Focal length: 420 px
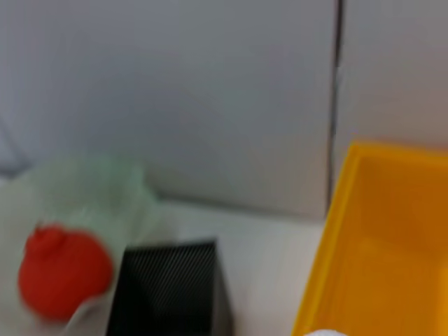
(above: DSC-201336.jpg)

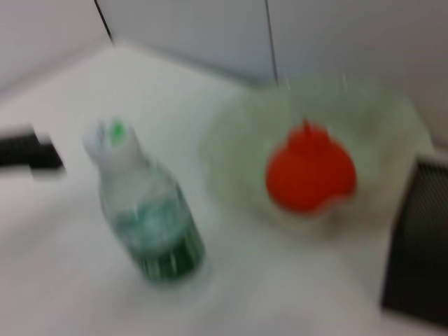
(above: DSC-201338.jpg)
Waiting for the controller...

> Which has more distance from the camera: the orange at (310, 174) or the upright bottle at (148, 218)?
the orange
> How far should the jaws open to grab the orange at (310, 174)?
8.1 centimeters
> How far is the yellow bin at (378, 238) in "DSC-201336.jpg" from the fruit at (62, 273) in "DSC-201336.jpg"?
29.4 centimeters
